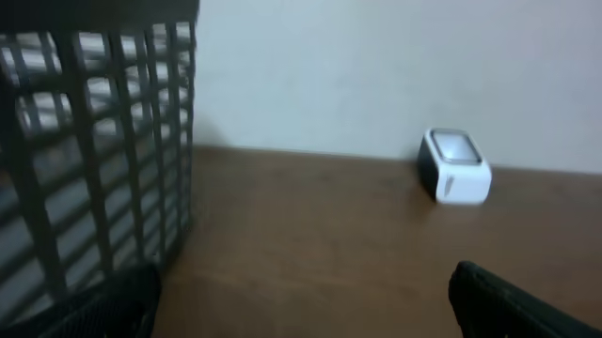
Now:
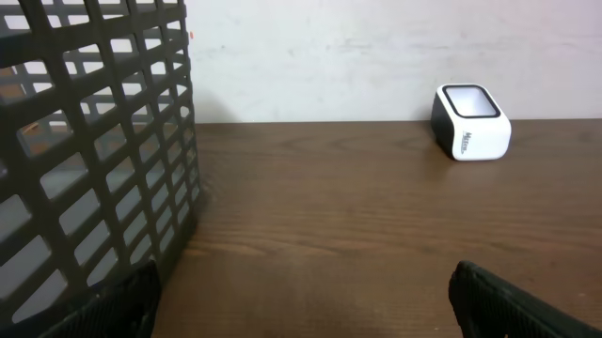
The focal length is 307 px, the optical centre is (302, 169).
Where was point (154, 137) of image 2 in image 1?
[154, 164]
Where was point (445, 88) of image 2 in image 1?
[432, 132]
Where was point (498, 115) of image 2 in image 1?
[479, 162]
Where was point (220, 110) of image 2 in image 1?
[213, 133]
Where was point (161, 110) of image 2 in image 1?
[163, 138]
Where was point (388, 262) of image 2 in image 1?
[369, 300]
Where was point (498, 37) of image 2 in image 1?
[481, 90]
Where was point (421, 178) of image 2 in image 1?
[405, 218]
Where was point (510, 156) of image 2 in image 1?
[488, 203]
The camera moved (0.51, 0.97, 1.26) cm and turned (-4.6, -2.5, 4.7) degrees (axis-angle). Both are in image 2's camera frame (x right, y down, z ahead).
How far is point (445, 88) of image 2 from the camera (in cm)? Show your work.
Same point in image 1: (432, 132)
Lens distortion: small
With the camera's turn undone = (432, 132) rotated by (4.6, 2.5, -4.7) degrees = (445, 94)
Parallax in y = 94 − 88 = 6 px, too small to triangulate
Depth ≈ 49.5 cm
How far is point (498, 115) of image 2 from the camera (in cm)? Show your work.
Same point in image 1: (479, 162)
Lens distortion: small
With the camera's turn undone = (479, 162) rotated by (4.6, 2.5, -4.7) degrees = (496, 121)
Parallax in y = 121 − 115 = 6 px, too small to triangulate
Depth ≈ 45.4 cm
